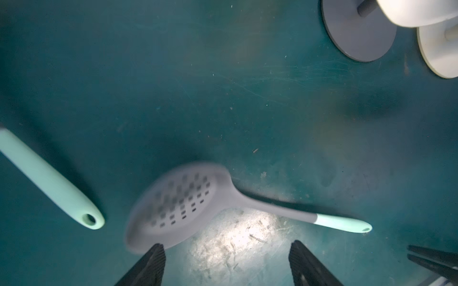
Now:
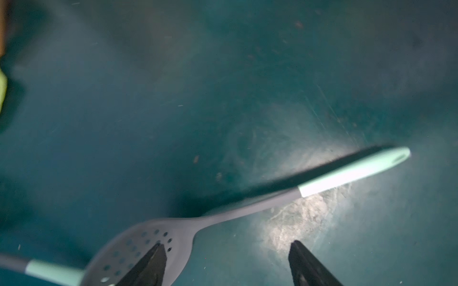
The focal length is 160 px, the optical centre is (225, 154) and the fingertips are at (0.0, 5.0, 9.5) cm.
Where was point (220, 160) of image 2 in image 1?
[271, 164]
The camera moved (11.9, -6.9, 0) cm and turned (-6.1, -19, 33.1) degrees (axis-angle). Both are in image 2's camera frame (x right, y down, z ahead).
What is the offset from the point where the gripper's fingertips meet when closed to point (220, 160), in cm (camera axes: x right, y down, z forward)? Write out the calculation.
Same point in image 1: (271, 164)
Lens distortion: small
With the camera's turn undone = (271, 164) rotated by (6.1, 19, -33.1) degrees = (327, 100)
Disparity in x = 327 - 220 = 107 px
Pixels from centre = 327 - 225 = 102 px
Depth = (focal length · move right - pixels from centre · move ahead) / disparity = (160 · 11.9 - 102 · 0) / 107 = (1904 - 0) / 107 = 1904 / 107 = 17.8 cm
Right of the camera = (x - centre x) · depth / focal length = (220 - 225) · 17.8 / 160 = -0.6 cm
Down from the camera = (y - centre y) · depth / focal length = (160 - 154) · 17.8 / 160 = 0.7 cm
Offset = (right, down, depth) - fingertips = (-0.6, 0.7, 17.8) - (0.0, 5.0, 9.5) = (-0.6, -4.3, 8.3) cm
Between the fingers? no
